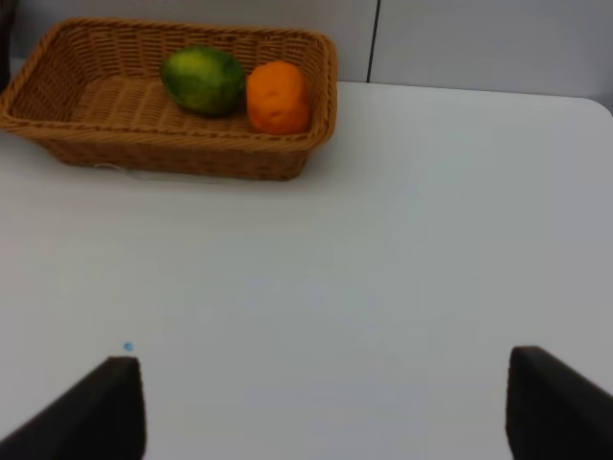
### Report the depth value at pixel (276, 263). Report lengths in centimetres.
Approximately 48.5 cm

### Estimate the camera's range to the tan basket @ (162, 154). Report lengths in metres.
Approximately 0.520 m

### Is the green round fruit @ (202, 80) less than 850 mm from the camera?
Yes

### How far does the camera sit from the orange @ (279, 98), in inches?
Approximately 20.5 in

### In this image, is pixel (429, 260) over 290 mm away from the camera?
Yes

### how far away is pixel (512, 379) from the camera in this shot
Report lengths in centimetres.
Approximately 11.5 cm

